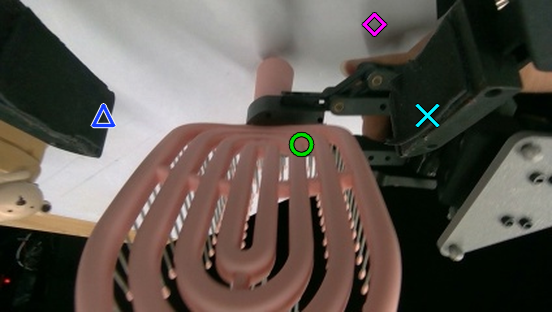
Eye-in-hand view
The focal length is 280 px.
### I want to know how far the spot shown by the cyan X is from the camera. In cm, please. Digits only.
8.3

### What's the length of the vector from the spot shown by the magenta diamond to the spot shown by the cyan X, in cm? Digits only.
18.8

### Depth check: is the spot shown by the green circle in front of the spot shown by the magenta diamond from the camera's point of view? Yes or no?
yes

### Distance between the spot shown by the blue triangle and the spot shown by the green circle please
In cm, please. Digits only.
7.1

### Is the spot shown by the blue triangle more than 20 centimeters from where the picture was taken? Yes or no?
no

